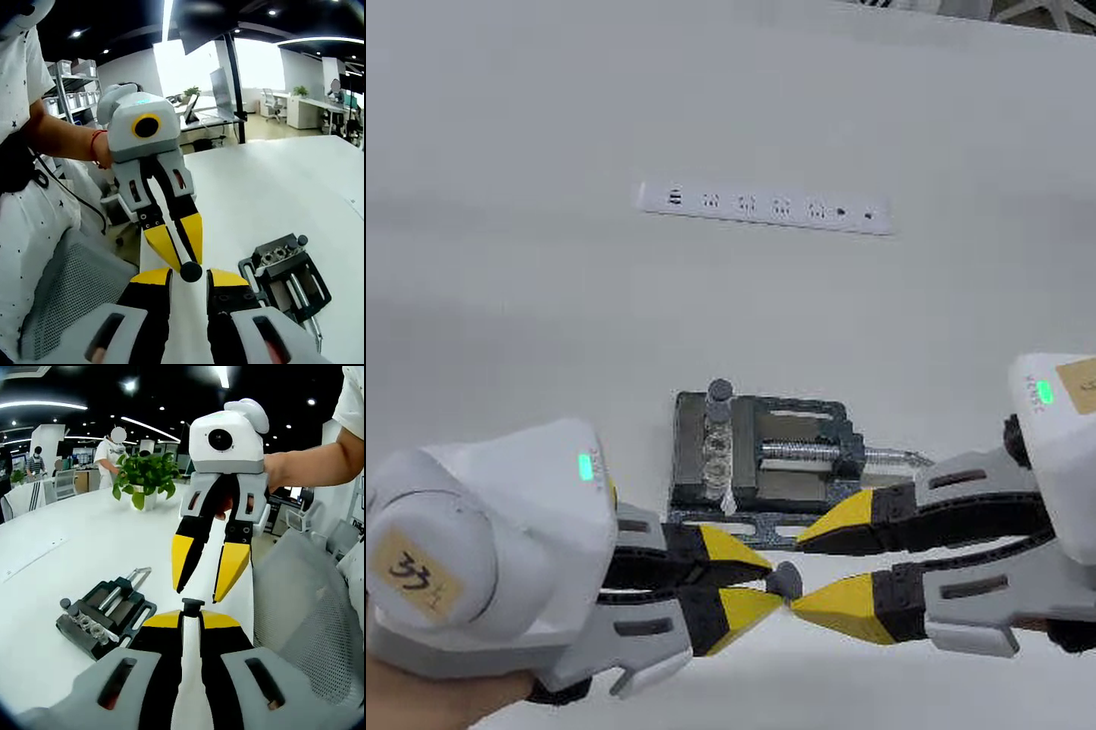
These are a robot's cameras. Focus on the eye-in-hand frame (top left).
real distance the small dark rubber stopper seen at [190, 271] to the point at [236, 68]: 0.914 m
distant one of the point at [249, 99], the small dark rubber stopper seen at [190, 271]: the point at [249, 99]
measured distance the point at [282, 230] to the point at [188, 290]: 0.225 m
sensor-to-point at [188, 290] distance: 0.228 m
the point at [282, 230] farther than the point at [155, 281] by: 0.203 m
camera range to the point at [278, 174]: 0.444 m
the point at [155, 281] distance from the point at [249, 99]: 4.984 m
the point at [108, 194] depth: 0.962 m
